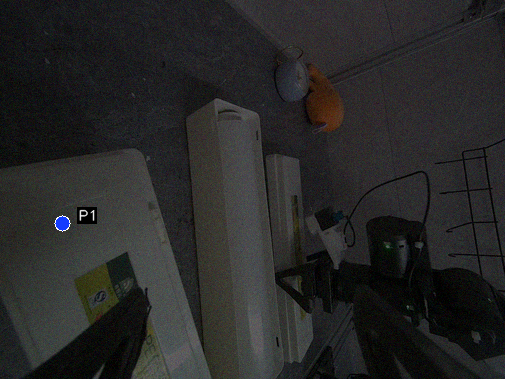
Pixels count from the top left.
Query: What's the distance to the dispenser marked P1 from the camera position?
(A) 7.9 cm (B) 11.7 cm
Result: B
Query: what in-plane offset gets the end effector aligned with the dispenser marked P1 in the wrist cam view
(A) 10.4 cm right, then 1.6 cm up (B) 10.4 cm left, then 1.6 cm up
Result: B
